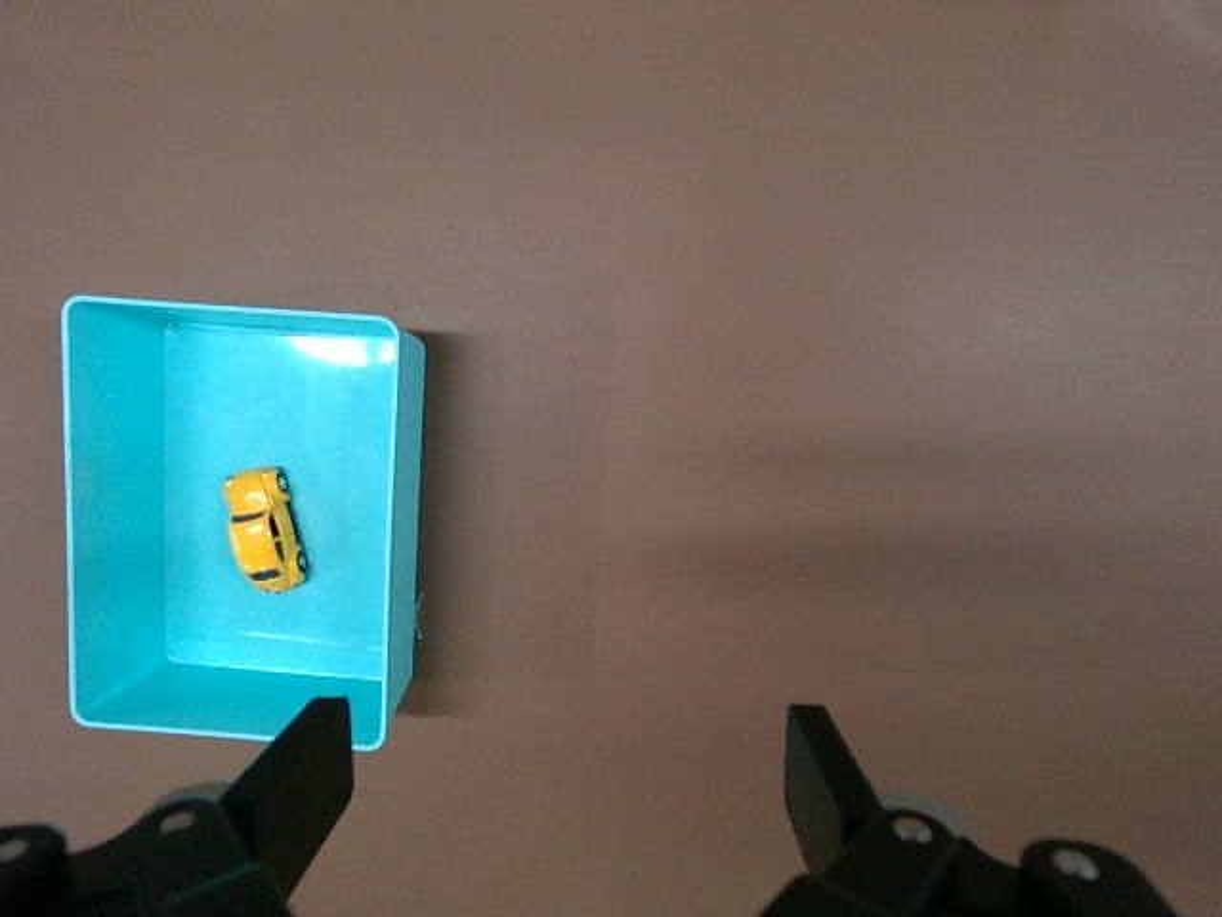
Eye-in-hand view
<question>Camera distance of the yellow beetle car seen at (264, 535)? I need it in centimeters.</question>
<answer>59.7</answer>
